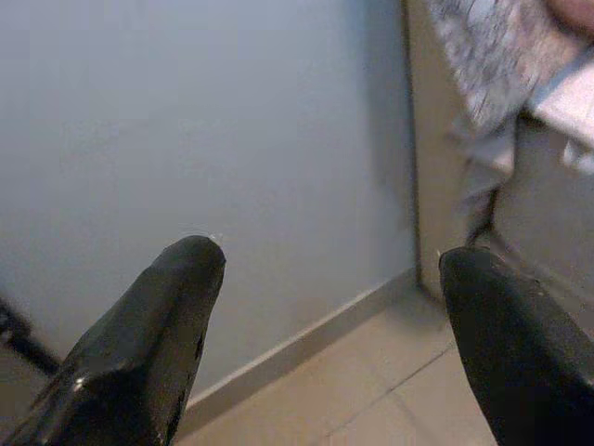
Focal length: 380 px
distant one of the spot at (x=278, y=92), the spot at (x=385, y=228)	spot at (x=385, y=228)
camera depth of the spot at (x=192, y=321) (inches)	3.1
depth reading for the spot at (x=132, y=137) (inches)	19.8
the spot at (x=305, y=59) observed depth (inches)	22.2
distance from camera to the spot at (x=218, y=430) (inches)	33.3
